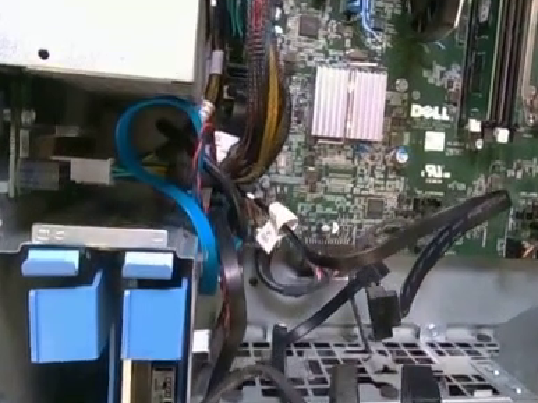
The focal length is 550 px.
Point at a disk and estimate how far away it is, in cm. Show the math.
Location: (96, 320)
Edges: (65, 288), (69, 362)
Size in pixels = √((69 - 65)² + (362 - 288)²) = 74 px
True size ≈ 2.6 cm
Distance from the camera = focal length × true size / size in pixels = 550 × 2.6 / 74 = 19.3 cm
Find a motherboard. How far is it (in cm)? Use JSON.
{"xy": [443, 140], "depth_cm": 35.4}
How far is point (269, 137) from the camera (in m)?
0.260
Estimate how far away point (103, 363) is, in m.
0.333
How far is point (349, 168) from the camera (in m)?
0.343
